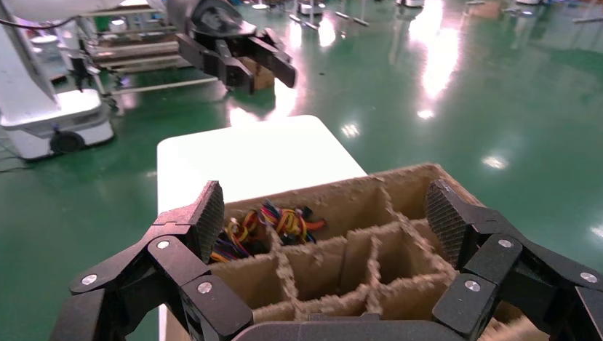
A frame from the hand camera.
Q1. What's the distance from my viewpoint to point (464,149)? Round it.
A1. It's about 1.9 metres away.

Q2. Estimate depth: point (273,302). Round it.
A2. I'd estimate 0.4 metres.

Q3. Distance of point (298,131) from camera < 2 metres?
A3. Yep.

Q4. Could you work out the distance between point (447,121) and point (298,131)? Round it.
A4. Roughly 1.4 metres.

